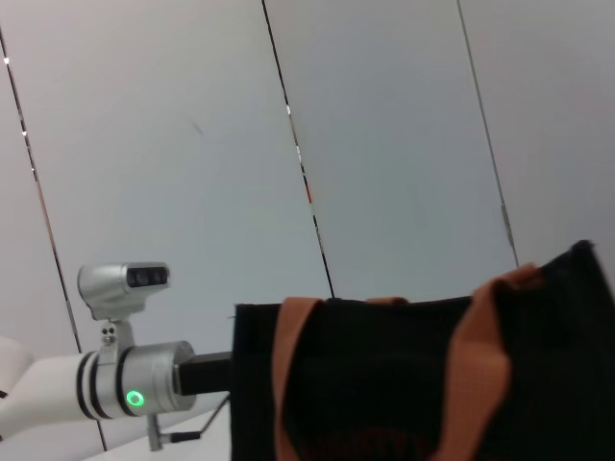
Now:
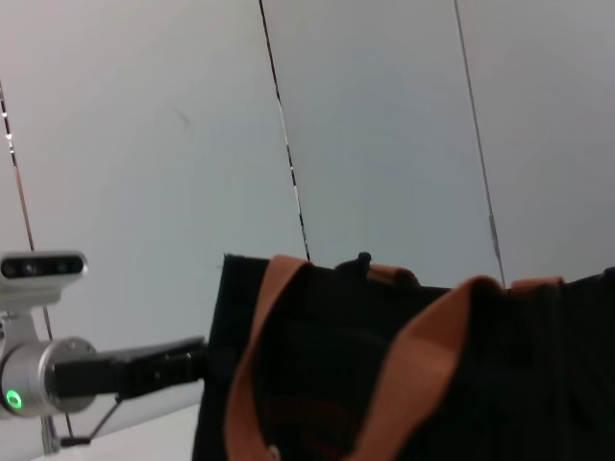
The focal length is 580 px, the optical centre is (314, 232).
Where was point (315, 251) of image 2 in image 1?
[331, 251]
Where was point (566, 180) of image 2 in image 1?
[575, 165]
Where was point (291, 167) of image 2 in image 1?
[303, 172]
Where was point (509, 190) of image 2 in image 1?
[520, 179]
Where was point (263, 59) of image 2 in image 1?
[270, 66]
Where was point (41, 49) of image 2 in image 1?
[57, 68]
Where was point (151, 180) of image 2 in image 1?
[168, 189]
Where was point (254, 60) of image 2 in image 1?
[261, 67]
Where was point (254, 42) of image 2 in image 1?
[260, 51]
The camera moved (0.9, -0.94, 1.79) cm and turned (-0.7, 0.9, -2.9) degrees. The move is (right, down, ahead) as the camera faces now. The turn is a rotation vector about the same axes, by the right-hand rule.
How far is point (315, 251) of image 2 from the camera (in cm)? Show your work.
In image 1: (331, 251)
Lens distortion: small
With the camera's turn undone = (331, 251) rotated by (0.7, -0.9, 2.9) degrees = (321, 245)
Shift in x = 321 - 315 = 6 px, too small to triangulate
Depth by eye ~ 93.8 cm
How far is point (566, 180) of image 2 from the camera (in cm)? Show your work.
In image 1: (575, 165)
Lens distortion: small
With the camera's turn undone = (575, 165) rotated by (0.7, -0.9, 2.9) degrees = (568, 171)
Shift in y = 171 - 180 = -9 px, too small to triangulate
Depth by eye ~ 55.9 cm
